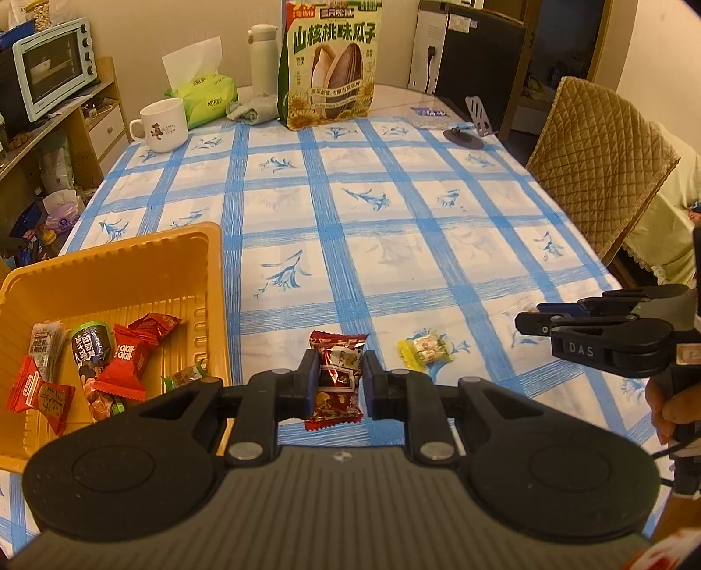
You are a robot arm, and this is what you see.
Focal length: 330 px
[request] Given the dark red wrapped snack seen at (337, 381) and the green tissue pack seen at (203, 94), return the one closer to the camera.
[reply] the dark red wrapped snack
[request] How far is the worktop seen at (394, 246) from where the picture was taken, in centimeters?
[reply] 36.0 cm
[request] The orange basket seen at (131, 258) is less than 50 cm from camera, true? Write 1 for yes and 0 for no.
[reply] 1
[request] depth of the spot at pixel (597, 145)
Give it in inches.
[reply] 24.8 in
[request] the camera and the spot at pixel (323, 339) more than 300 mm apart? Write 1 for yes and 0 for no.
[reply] 0
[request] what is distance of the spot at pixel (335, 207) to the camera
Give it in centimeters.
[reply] 39.8 cm
